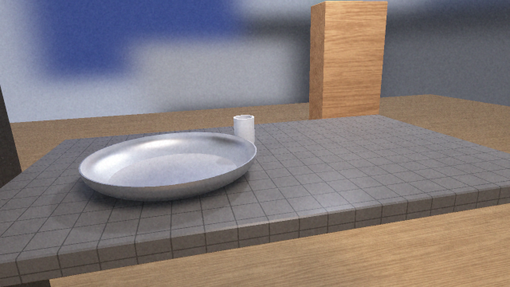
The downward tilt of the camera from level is 16°.
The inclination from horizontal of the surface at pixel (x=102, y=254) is 90°.
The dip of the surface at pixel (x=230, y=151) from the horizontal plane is 35°.
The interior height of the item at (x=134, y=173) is 3.5 cm.
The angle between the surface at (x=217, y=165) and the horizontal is 0°.
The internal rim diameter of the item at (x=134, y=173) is 26.8 cm.
